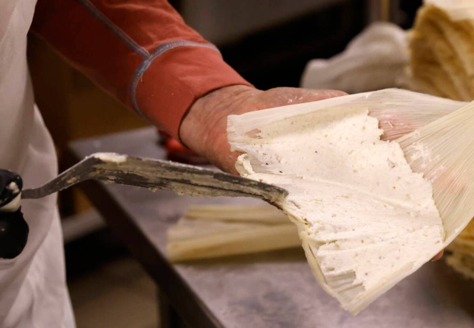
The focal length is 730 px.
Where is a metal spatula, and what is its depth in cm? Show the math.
Pixel: (156, 178)
Edges: (0, 205), (287, 193)
Size in pixels = √((287 − 0)² + (205 − 193)²) = 287 px
True size ≈ 20.3 cm
Depth = focal length × true size ÷ size in pixels = 730 × 20.3 ÷ 287 = 51.6 cm
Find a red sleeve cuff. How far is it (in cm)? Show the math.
Pixel: (179, 83)
Edges: (136, 107), (222, 60)
Size in pixels = √((222 − 136)² + (107 − 60)²) = 98 px
True size ≈ 8.9 cm
Depth = focal length × true size ÷ size in pixels = 730 × 8.9 ÷ 98 = 66.3 cm
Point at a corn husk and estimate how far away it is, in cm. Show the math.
Pixel: (229, 232)
Edges: (167, 237), (294, 226)
Size in pixels = √((294 − 167)² + (237 − 226)²) = 127 px
True size ≈ 13.1 cm
Depth = focal length × true size ÷ size in pixels = 730 × 13.1 ÷ 127 = 75.3 cm
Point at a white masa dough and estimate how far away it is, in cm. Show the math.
Pixel: (345, 198)
Edges: (271, 109), (412, 272)
Size in pixels = √((412 − 271)² + (272 − 109)²) = 216 px
True size ≈ 16.9 cm
Depth = focal length × true size ÷ size in pixels = 730 × 16.9 ÷ 216 = 57.1 cm
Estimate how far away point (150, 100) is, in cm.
67.1
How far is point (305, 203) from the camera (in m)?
0.560
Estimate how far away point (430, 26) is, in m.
0.875
